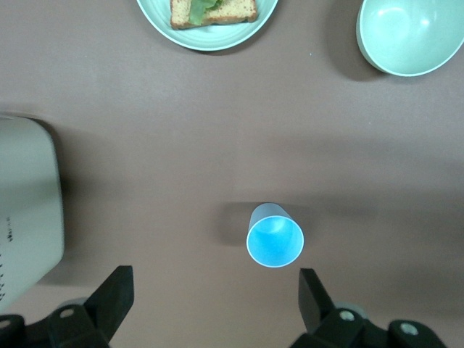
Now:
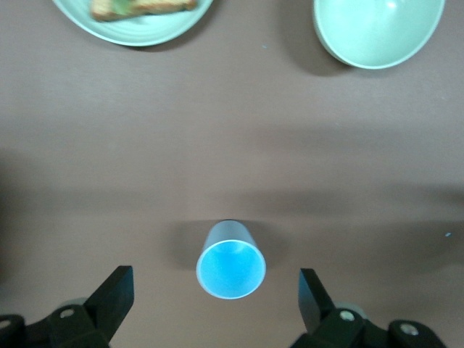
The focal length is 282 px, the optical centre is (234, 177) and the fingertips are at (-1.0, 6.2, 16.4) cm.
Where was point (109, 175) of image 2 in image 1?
[170, 159]
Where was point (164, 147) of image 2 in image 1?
[218, 137]
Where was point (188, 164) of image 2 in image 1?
[238, 153]
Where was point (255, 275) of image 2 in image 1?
[294, 248]
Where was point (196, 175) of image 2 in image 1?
[244, 162]
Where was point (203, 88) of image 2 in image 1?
[256, 88]
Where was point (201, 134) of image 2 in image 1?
[251, 127]
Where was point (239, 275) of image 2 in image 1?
[280, 248]
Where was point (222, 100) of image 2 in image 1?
[271, 98]
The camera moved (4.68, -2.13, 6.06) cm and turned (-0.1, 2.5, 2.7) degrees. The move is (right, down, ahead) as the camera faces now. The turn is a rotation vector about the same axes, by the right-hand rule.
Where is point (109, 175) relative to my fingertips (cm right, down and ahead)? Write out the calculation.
In image 1: (170, 159)
Lens distortion: small
Corrected for the turn = (170, 159) rotated by (0.1, -2.5, -2.7) degrees = (156, 162)
Disparity in x = 156 - 109 = 47 px
Pixels from centre = 156 - 234 = -78 px
Depth = (focal length * move right - pixels from centre * move ahead) / disparity = (282 * 4.68 - (-78) * 6.06) / 47 = (1319.76 - (-472.68)) / 47 = 1792.44 / 47 = 38.1 cm
Right of the camera = (x - centre x) * depth / focal length = (109 - 234) * 38.1 / 282 = -16.9 cm
Down from the camera = (y - centre y) * depth / focal length = (175 - 177) * 38.1 / 282 = -0.3 cm
Offset = (right, down, depth) - fingertips = (-16.9, -0.3, 38.1) - (-1.0, 6.2, 16.4) = (-15.9, -6.5, 21.7) cm
Is that point where the fingertips would close? no
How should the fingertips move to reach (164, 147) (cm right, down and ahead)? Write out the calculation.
In image 1: (218, 137)
Lens distortion: small
Corrected for the turn = (218, 137) rotated by (0.1, -2.5, -2.7) degrees = (204, 137)
Disparity in x = 204 - 164 = 40 px
Pixels from centre = 204 - 234 = -30 px
Depth = (focal length * move right - pixels from centre * move ahead) / disparity = (282 * 4.68 - (-30) * 6.06) / 40 = (1319.76 - (-181.8)) / 40 = 1501.56 / 40 = 37.5 cm
Right of the camera = (x - centre x) * depth / focal length = (164 - 234) * 37.5 / 282 = -9.3 cm
Down from the camera = (y - centre y) * depth / focal length = (147 - 177) * 37.5 / 282 = -4.0 cm
Offset = (right, down, depth) - fingertips = (-9.3, -4.0, 37.5) - (-1.0, 6.2, 16.4) = (-8.3, -10.2, 21.1) cm
Is that point where the fingertips would close? no
